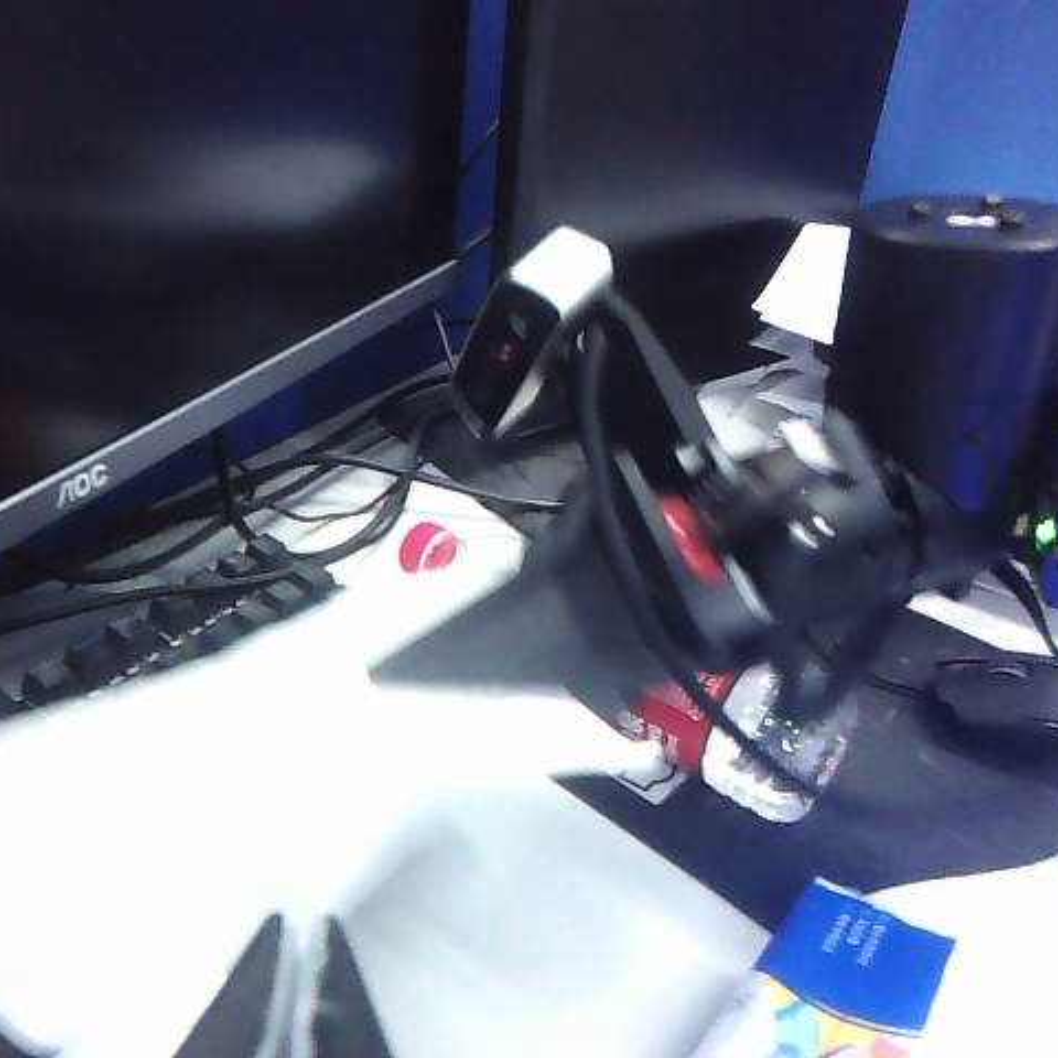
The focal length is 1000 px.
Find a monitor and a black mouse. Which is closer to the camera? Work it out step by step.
Monitor: pixel (7, 243), depth ≈ 30.4 cm
Black mouse: pixel (1006, 699), depth ≈ 44.3 cm
Compare the depths: 30.4 < 44.3
Closer to the camera: monitor
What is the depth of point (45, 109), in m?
0.302
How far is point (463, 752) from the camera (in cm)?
24.8
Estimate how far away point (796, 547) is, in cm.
25.2
